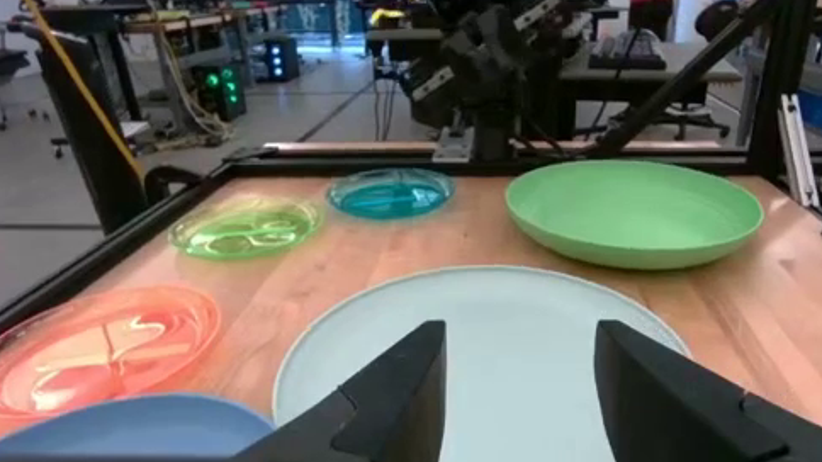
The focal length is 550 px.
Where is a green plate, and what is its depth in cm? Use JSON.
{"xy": [257, 226], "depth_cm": 61.4}
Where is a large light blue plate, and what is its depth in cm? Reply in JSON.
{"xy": [170, 423], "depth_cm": 30.5}
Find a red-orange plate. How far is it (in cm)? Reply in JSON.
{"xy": [102, 347], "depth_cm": 40.5}
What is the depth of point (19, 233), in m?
2.891
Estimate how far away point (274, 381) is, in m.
0.370
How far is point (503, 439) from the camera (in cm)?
30.9
